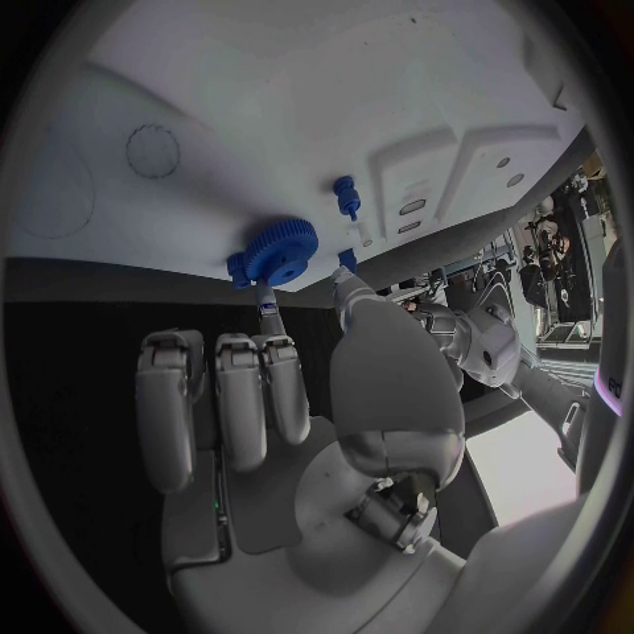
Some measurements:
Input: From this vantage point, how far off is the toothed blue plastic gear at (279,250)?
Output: Estimated at 12.2 cm.
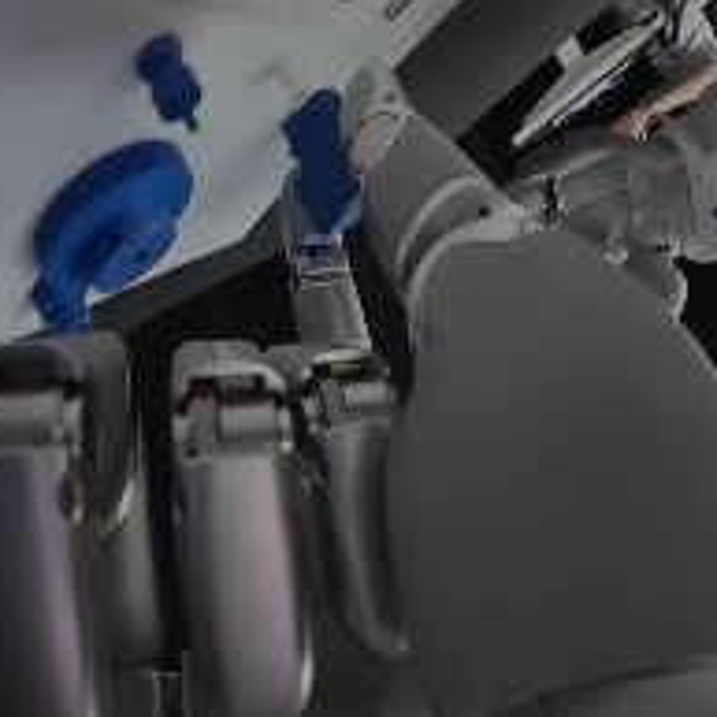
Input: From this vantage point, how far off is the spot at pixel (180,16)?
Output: Estimated at 11.6 cm.
